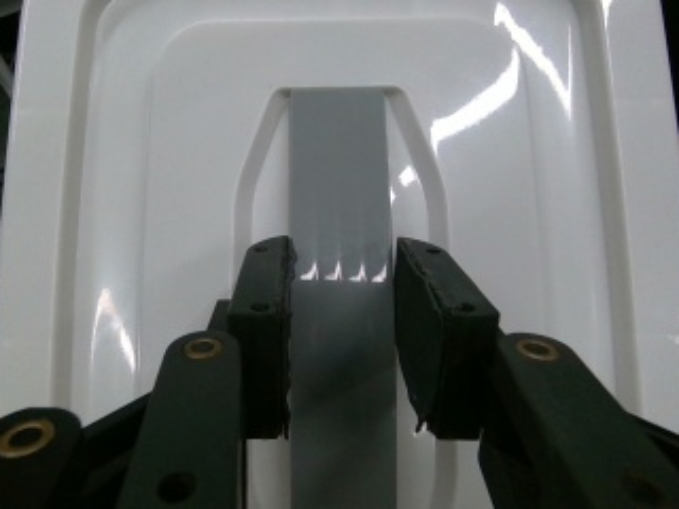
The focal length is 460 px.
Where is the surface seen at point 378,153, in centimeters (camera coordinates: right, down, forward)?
(1.0, -2.6, 11.9)

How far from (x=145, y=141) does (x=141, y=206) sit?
0.067ft

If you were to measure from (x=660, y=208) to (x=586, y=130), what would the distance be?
1.14 inches

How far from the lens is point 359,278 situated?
0.342 ft

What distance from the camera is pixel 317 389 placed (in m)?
0.10

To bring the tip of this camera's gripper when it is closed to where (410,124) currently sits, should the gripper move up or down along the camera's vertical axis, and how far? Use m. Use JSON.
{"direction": "up", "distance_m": 0.043}

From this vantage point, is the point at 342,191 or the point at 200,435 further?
the point at 342,191

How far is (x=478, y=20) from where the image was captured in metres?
0.14

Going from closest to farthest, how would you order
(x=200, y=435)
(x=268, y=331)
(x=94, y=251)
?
1. (x=200, y=435)
2. (x=268, y=331)
3. (x=94, y=251)

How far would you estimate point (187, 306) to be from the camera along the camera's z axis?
107mm

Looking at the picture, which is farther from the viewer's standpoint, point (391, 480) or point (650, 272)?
point (650, 272)

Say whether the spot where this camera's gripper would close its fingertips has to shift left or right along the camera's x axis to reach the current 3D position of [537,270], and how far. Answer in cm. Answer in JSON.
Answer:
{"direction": "right", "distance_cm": 4.7}

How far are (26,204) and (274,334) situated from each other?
0.07 metres

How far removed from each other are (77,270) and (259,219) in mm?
46

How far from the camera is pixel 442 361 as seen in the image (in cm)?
7.6

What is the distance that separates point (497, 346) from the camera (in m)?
0.07

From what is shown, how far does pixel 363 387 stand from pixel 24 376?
71 millimetres

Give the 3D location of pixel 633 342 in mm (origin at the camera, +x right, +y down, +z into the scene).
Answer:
(66, 20, 108)

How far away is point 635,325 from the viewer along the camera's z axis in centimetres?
10.8

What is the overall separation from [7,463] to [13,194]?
7.9 centimetres

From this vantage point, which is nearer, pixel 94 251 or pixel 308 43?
pixel 94 251

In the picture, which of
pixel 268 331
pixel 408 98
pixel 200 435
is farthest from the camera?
pixel 408 98

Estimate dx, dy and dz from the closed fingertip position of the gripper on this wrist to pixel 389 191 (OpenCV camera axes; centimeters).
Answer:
(1.1, -2.3, 0.2)

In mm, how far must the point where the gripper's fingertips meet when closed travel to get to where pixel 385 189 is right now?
26

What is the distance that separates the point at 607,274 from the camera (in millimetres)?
118

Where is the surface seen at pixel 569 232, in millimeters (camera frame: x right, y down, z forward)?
(58, -6, 120)

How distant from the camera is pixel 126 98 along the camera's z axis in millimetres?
128
